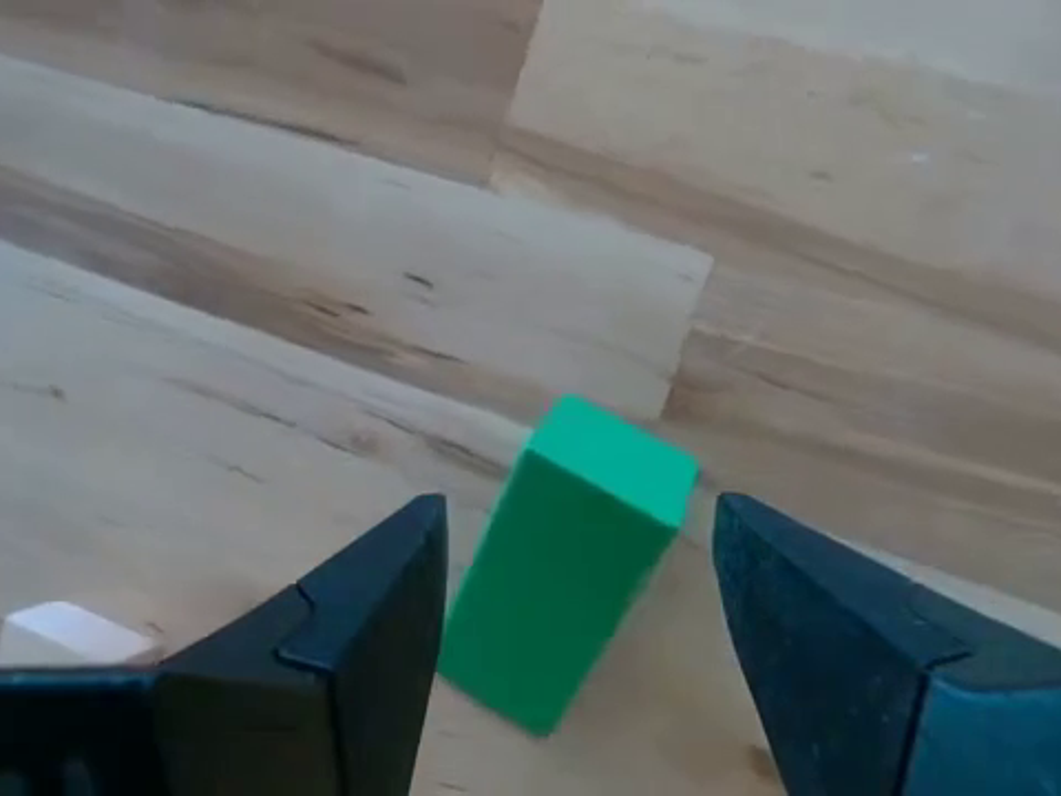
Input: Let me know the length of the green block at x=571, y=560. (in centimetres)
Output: About 6.5 cm.
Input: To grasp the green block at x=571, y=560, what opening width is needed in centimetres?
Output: Probably around 3.1 cm.
